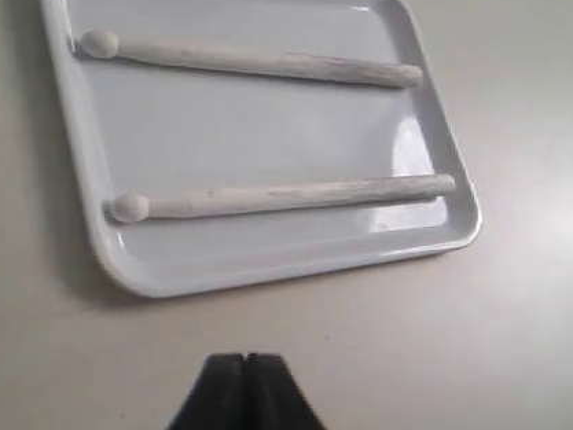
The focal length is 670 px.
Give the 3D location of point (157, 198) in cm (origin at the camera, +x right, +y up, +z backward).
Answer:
(-6.6, 0.8, -34.1)

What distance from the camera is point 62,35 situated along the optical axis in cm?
34.0

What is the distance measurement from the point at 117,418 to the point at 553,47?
0.458 meters

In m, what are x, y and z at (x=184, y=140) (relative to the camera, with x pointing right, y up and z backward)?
(-0.055, 0.040, -0.364)

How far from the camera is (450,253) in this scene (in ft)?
1.429

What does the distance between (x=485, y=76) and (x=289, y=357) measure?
0.281 metres

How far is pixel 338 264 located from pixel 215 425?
29.3cm

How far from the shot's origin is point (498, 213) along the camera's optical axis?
1.545ft

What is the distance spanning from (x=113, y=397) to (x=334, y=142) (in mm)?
203

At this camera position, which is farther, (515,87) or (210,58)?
(515,87)

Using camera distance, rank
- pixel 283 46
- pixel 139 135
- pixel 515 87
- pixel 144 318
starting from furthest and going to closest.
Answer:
pixel 515 87 > pixel 283 46 > pixel 139 135 > pixel 144 318

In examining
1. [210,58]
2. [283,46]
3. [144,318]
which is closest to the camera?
[144,318]

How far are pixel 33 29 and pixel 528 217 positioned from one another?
34.3cm

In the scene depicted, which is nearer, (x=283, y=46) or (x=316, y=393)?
(x=316, y=393)

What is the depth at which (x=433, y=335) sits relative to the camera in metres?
0.407

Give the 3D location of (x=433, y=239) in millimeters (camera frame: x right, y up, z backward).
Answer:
(91, -15, -426)

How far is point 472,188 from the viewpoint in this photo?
45.2cm

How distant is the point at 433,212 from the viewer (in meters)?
0.439

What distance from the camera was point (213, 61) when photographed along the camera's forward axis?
38.4 cm

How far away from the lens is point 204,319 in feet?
1.101

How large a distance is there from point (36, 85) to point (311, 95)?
0.166m

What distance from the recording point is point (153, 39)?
0.369 m

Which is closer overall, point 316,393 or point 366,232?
point 316,393
